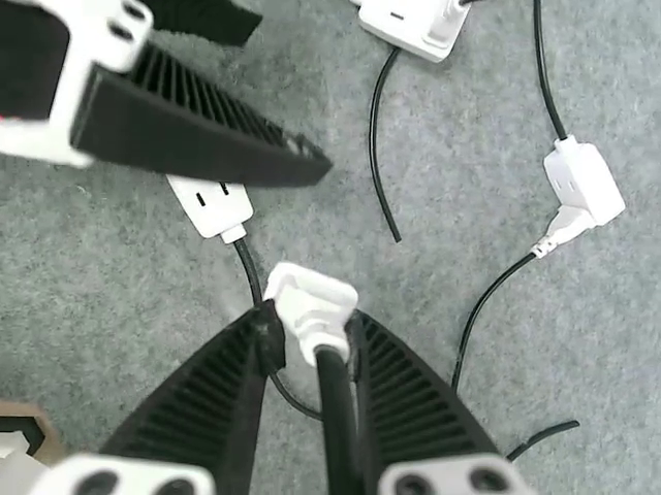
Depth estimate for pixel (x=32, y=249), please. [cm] 21.6 cm
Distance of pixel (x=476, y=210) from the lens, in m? 0.286 m
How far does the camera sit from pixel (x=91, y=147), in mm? 107 mm
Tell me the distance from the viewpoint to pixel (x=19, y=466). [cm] 20.0 cm
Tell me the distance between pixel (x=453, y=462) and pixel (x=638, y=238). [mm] 324 mm
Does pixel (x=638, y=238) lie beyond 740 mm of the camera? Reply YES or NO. NO
